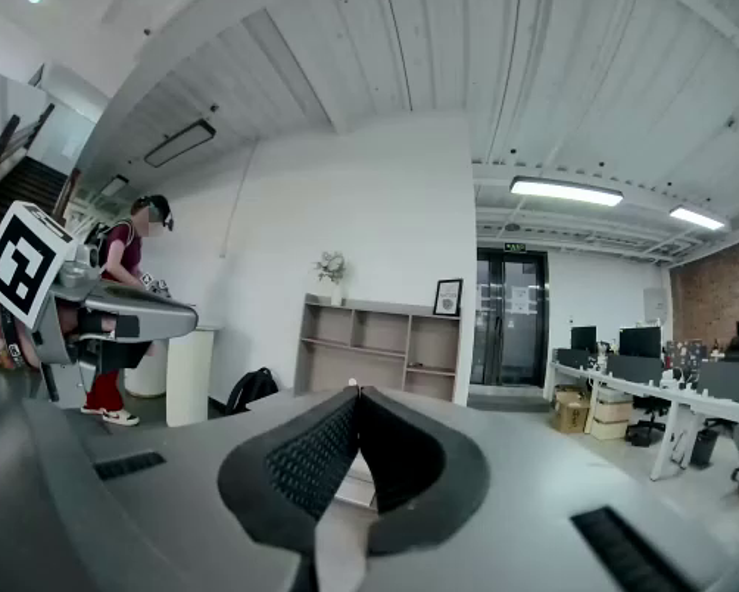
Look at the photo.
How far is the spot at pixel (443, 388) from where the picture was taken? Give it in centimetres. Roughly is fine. I'd estimate 119 centimetres.
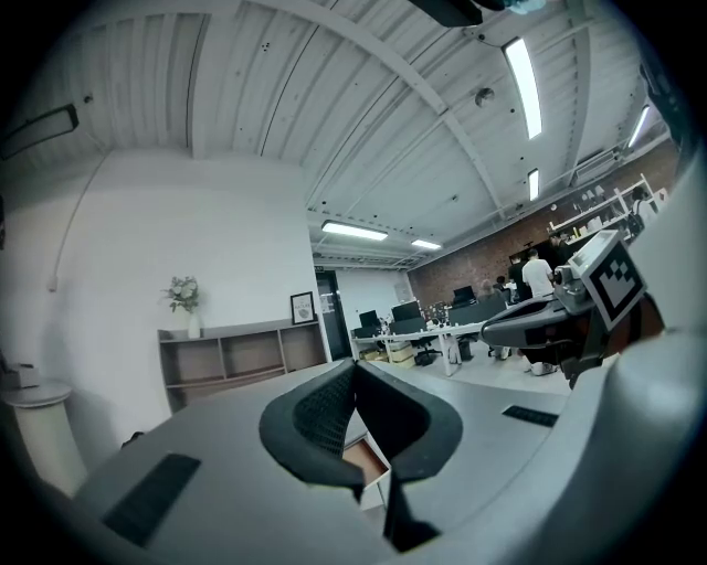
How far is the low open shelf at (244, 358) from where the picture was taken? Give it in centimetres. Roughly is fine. I'd estimate 82 centimetres.
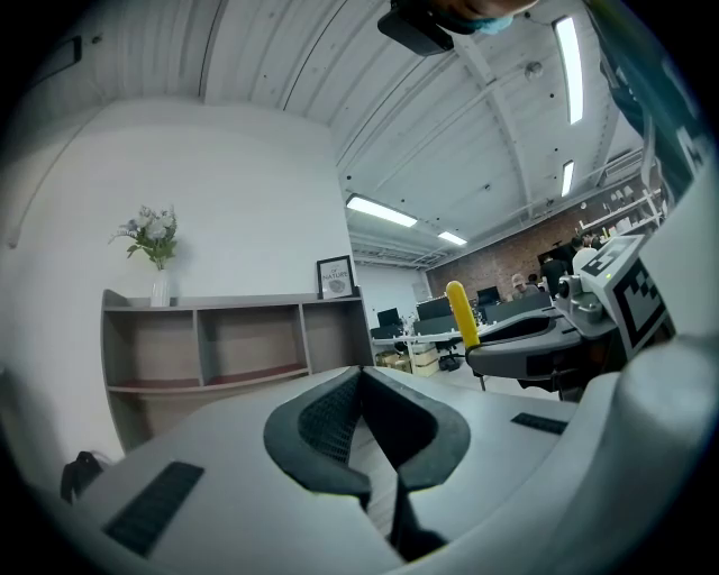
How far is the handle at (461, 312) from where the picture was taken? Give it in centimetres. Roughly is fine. I'd estimate 16 centimetres.
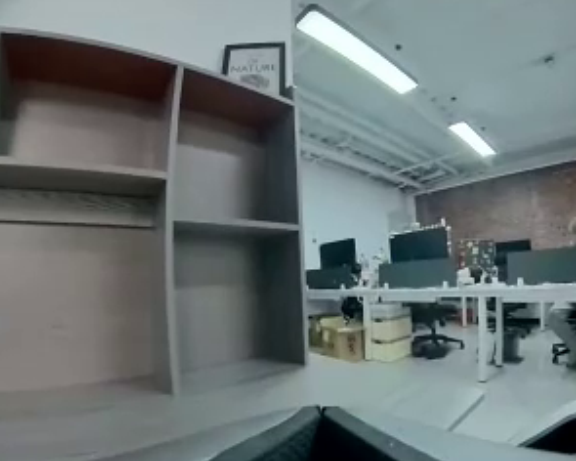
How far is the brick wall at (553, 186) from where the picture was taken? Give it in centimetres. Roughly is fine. I'd estimate 379 centimetres.
